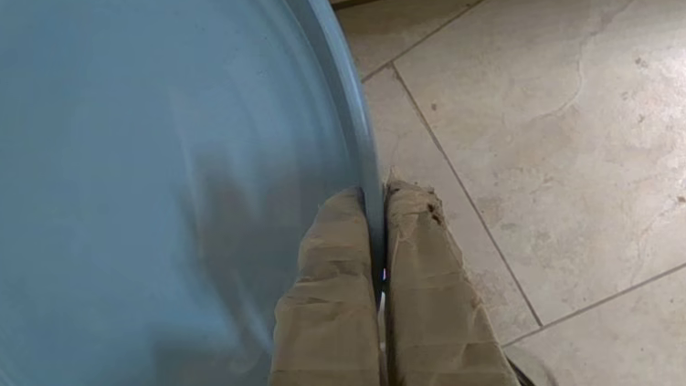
Estimate how far from the lens point (580,21) is. Round it. Tell me briefly.

Roughly 59cm from the viewpoint.

camera to point (558,267) distance pls
Round it. Answer in a sentence.

The depth is 61cm.

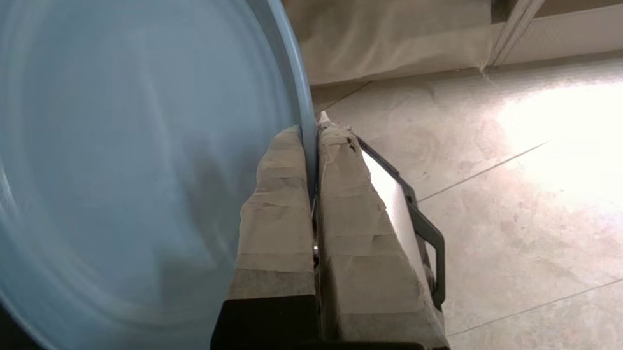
Estimate how far from the lens the plate at pixel (110,137) is. Round it. Tell me briefly.

Roughly 18cm from the viewpoint.

camera to point (146,137) distance pls
Round it. Answer in a sentence.

The depth is 17cm.

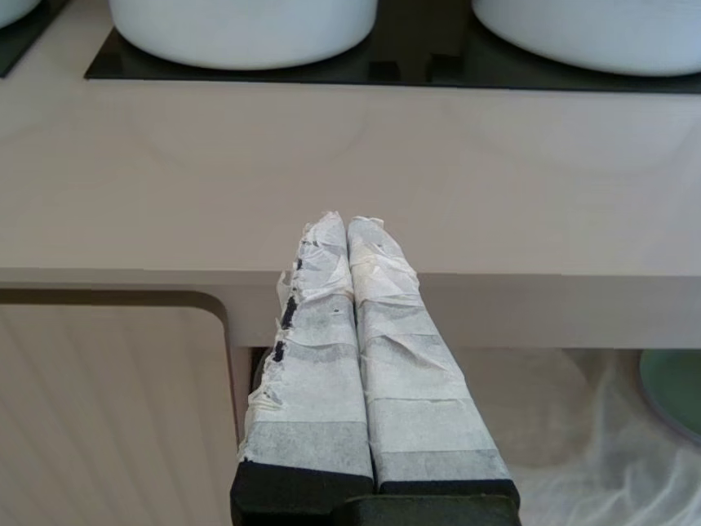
Estimate how far from the lens point (161,255) is. Round it. Tell me briefly.

Roughly 37cm from the viewpoint.

camera to point (224,341) distance pls
Round it. Answer in a sentence.

The depth is 41cm.

